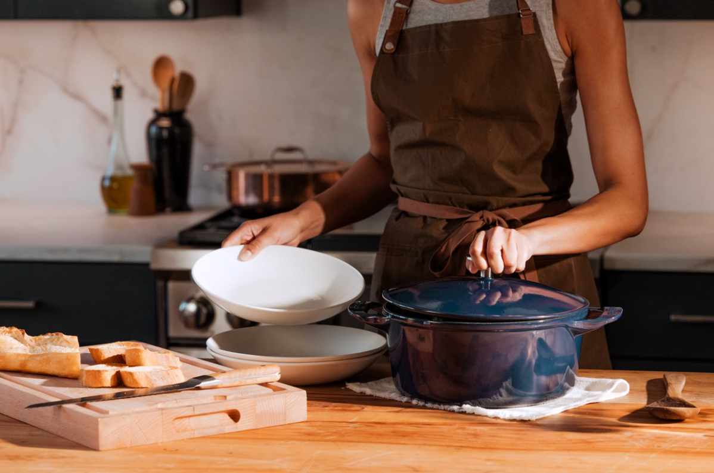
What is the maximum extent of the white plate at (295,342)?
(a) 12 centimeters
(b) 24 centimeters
(b) 24 centimeters
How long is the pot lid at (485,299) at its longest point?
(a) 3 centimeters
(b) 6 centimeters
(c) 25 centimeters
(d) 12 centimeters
(c) 25 centimeters
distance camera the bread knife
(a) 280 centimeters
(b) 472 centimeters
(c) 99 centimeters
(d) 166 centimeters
(d) 166 centimeters
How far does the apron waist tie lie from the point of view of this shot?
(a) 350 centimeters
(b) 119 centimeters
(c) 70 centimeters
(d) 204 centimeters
(d) 204 centimeters
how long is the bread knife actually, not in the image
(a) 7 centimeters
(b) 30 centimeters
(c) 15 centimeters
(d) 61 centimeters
(b) 30 centimeters
